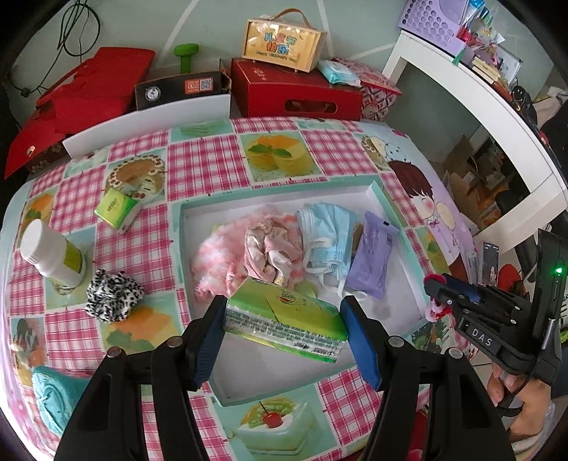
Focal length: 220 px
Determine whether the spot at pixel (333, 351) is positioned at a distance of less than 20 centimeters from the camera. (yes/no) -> Yes.
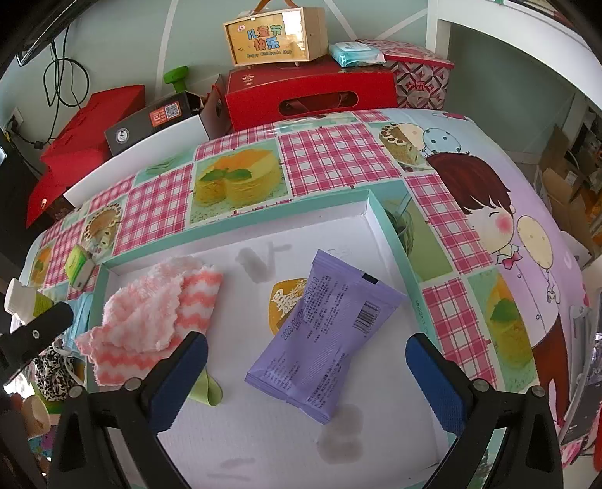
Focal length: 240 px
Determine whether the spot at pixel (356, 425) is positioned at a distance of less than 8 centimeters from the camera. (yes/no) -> No.
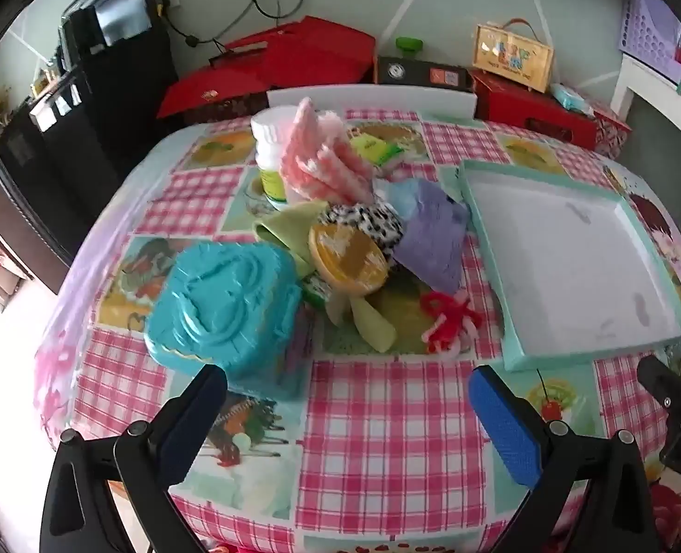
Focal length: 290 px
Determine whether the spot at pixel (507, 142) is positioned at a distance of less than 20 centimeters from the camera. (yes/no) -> No.
